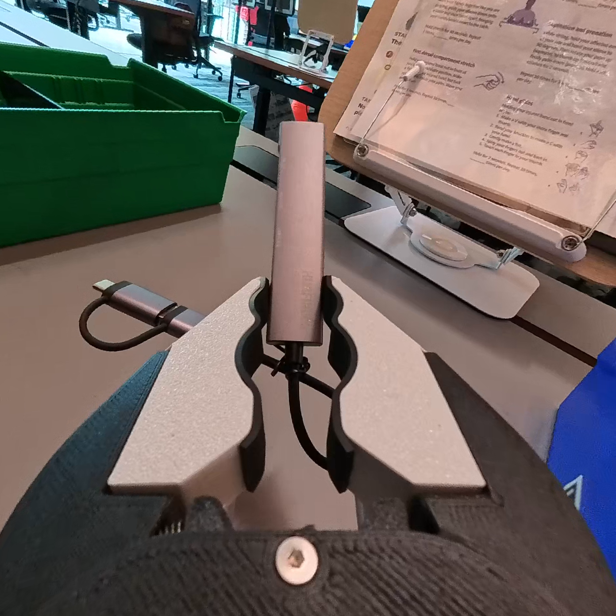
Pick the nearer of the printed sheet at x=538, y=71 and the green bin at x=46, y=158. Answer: green bin
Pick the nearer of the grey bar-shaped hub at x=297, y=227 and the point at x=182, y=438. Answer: point at x=182, y=438
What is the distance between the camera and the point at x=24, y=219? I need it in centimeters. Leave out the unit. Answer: 26.9
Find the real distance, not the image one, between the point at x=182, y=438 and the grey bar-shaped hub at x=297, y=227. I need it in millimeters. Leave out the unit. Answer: 99
